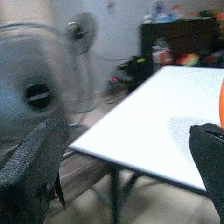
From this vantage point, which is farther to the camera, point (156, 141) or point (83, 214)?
point (83, 214)

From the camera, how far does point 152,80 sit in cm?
77.8

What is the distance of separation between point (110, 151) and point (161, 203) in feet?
2.096

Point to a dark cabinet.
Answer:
[182,37]

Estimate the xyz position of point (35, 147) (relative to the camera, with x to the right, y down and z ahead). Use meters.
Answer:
(-0.027, 0.013, 0.067)

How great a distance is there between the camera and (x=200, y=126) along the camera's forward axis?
9.3cm

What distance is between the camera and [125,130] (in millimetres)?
454

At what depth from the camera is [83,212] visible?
0.898m

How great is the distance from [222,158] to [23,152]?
7.3 centimetres

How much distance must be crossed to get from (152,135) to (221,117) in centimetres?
23.2

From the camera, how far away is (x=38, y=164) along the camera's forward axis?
67 millimetres

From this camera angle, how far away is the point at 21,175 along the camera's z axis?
6.0 cm

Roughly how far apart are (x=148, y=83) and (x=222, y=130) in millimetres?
683

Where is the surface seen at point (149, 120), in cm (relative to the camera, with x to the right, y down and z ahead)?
(9.5, 2.1, 48.7)

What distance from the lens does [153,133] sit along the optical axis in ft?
1.426

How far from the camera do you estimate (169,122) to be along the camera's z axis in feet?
1.537

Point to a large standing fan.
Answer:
(23,88)

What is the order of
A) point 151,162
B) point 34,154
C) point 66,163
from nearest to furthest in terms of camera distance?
point 34,154, point 151,162, point 66,163

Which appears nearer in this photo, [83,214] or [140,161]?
[140,161]
